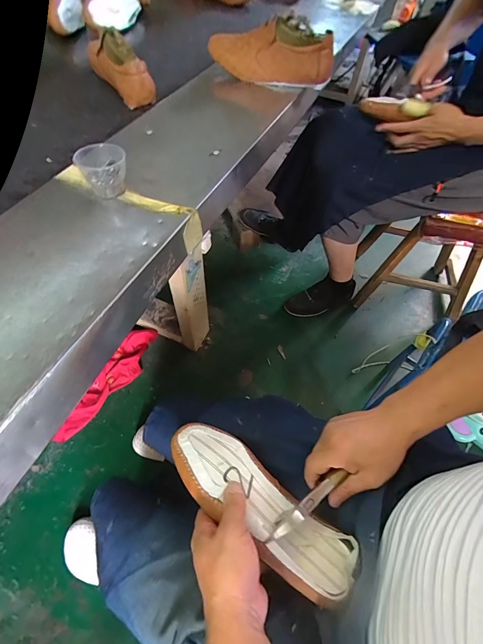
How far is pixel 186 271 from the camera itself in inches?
30.17

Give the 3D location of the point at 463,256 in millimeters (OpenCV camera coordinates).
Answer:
(937, -278, 1357)

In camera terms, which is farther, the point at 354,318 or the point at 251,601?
the point at 354,318

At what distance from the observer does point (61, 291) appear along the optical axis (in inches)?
14.40

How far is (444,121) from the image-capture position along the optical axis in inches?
28.60

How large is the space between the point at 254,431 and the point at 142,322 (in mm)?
731

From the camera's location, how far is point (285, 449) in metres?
0.421

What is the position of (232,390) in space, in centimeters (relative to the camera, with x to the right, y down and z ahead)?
(-2.7, 21.9, 103.0)

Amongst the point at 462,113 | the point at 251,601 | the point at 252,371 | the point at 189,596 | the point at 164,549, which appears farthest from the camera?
the point at 252,371

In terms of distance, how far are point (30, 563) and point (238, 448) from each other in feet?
2.476

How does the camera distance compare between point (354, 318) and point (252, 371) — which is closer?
point (252, 371)

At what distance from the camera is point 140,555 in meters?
0.380

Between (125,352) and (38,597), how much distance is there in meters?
0.627

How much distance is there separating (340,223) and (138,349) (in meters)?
0.732

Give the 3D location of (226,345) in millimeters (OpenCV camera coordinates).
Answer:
(-52, 82, 1104)

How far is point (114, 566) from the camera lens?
397 millimetres

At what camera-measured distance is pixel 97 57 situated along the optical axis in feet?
2.313

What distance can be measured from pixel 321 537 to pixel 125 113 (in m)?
0.818

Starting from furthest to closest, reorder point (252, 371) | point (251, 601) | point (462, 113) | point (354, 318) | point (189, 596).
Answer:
1. point (354, 318)
2. point (252, 371)
3. point (462, 113)
4. point (189, 596)
5. point (251, 601)

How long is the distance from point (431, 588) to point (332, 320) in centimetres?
97.5

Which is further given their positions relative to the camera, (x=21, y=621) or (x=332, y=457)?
(x=21, y=621)

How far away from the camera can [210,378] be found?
1042mm

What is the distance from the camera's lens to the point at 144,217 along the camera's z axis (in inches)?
17.24
